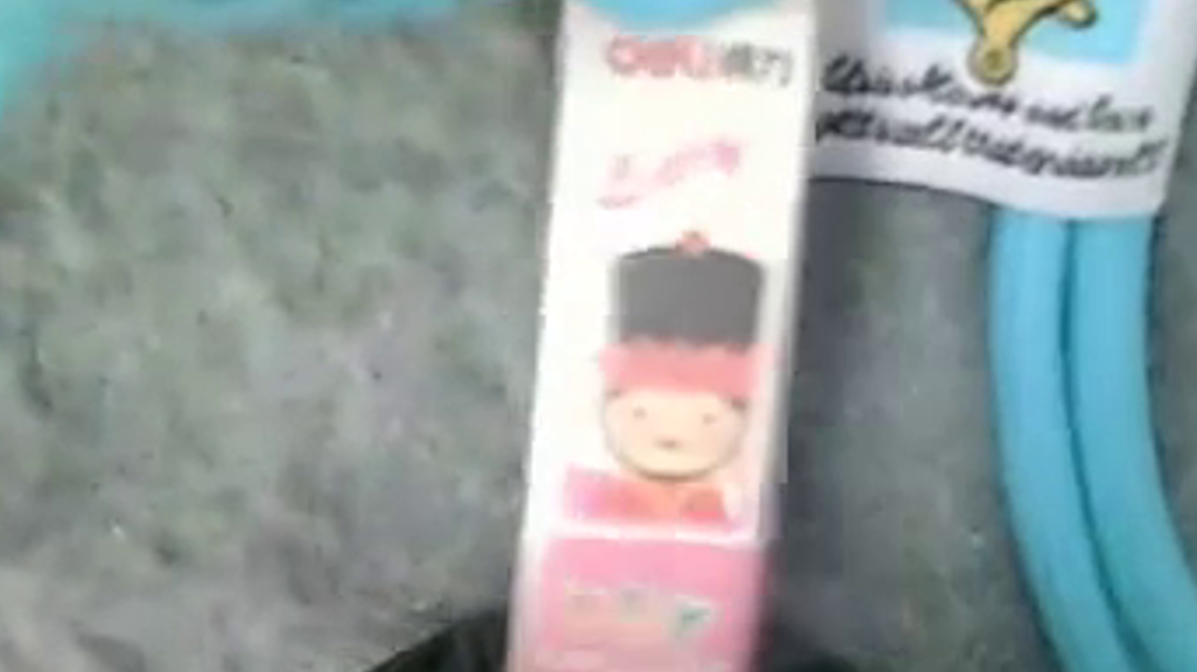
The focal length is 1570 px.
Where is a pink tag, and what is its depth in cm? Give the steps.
Position in the image: (684, 131)
Edge pixels: (541, 369), (786, 390)
Apparent span = √((786 - 541)² + (390 - 369)²) = 246 px
True span ≈ 1.7 cm
Depth = focal length × true span / apparent span = 1570 × 1.7 / 246 = 10.8 cm
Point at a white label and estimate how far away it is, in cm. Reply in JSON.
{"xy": [1020, 22], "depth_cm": 11.6}
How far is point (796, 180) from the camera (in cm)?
10.9
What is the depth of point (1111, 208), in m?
0.118
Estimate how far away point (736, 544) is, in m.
0.114
